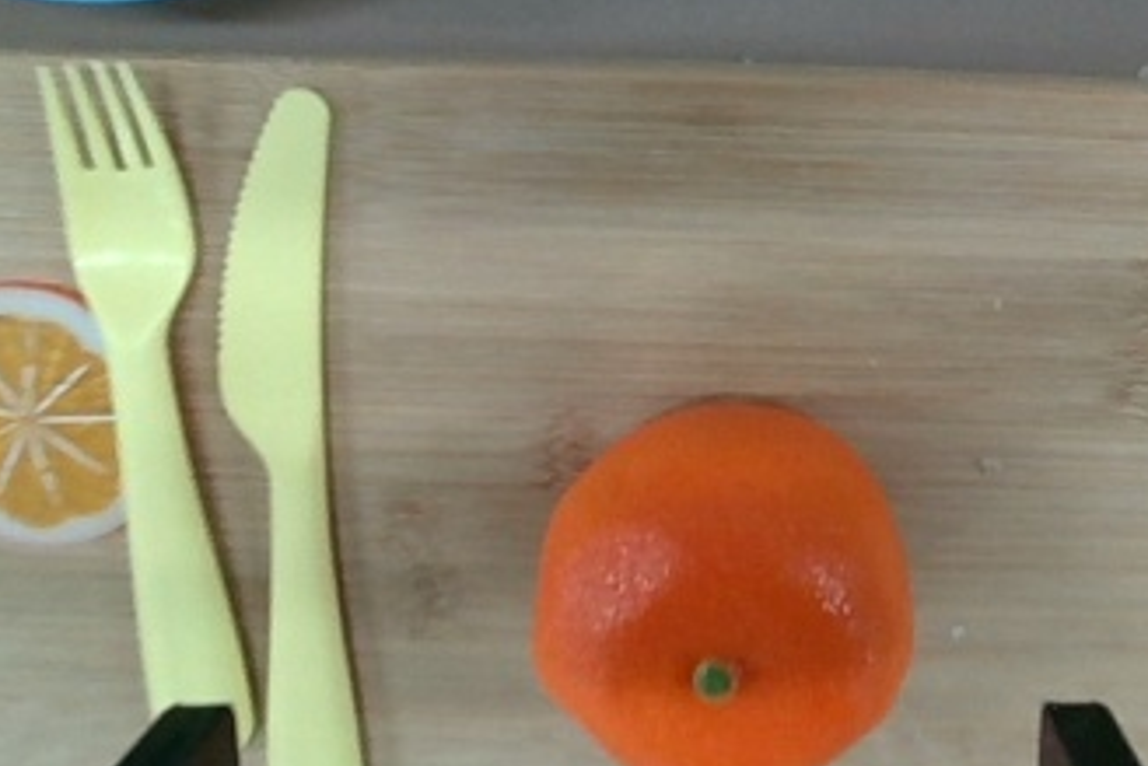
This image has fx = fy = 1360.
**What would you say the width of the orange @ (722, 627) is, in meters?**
around 0.073 meters

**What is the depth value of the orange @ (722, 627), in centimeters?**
around 23.9 centimeters

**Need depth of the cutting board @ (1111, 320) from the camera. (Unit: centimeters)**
around 28.4 centimeters

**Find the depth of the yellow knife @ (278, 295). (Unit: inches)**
around 11.0 inches

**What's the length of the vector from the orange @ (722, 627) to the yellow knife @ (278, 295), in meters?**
around 0.115 meters

